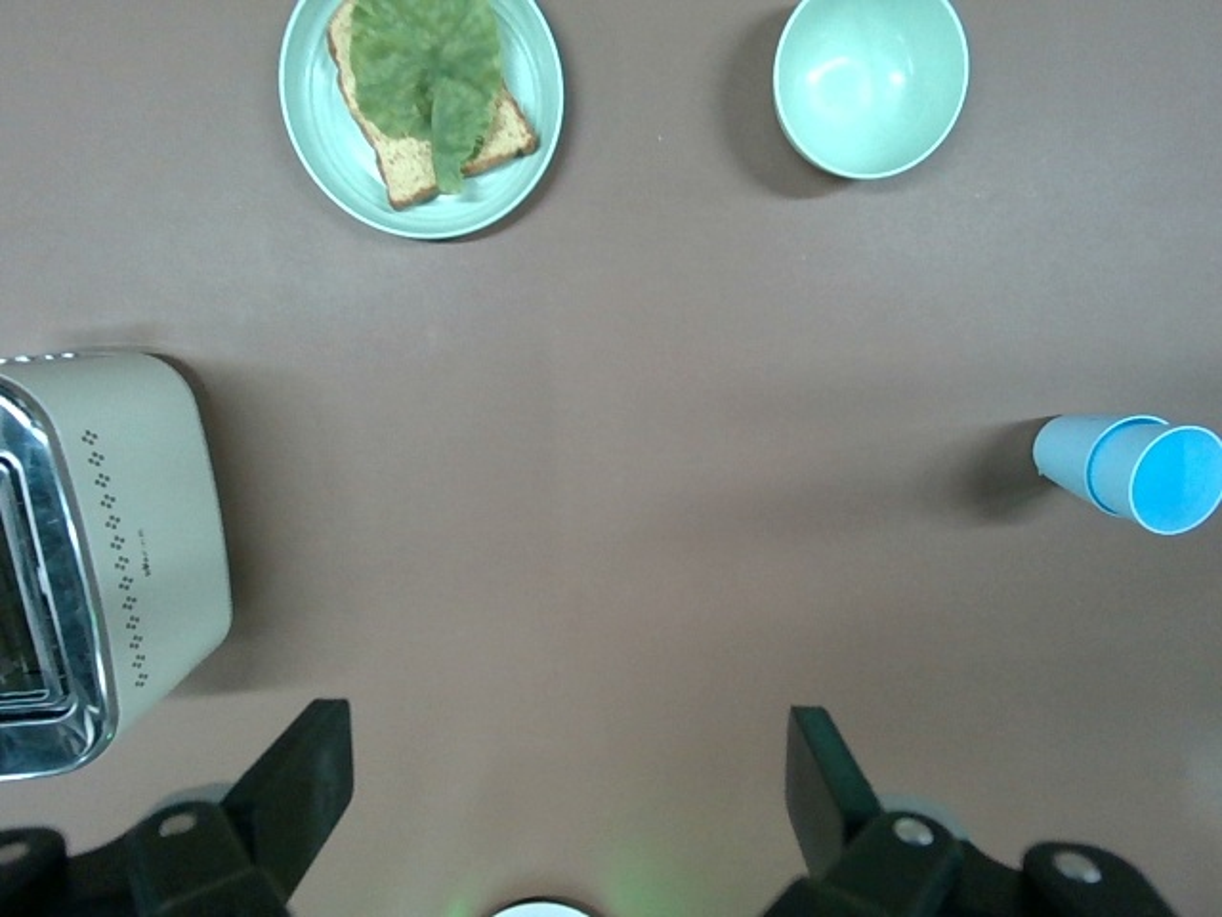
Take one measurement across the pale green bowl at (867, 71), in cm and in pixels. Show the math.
Actual size ≈ 13.4 cm
Edges: (774, 89), (965, 89)
Size in the image = 965 - 774 = 191 px
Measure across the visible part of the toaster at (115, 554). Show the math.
Actual size ≈ 25.4 cm
Edges: (115, 354), (115, 736)
Size in the image = 736 - 354 = 382 px
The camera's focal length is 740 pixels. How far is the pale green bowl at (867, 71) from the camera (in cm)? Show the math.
Depth = focal length * actual size / size in the image = 740 * 13.4 / 191 = 51.9 cm
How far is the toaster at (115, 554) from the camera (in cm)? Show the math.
Depth = focal length * actual size / size in the image = 740 * 25.4 / 382 = 49.2 cm
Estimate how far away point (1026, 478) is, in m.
0.622
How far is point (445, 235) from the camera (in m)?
0.542
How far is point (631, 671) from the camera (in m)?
0.644
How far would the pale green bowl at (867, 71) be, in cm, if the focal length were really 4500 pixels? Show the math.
Depth = focal length * actual size / size in the image = 4500 * 13.4 / 191 = 315.7 cm
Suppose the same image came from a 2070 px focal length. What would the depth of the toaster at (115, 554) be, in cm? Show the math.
Depth = focal length * actual size / size in the image = 2070 * 25.4 / 382 = 137.6 cm
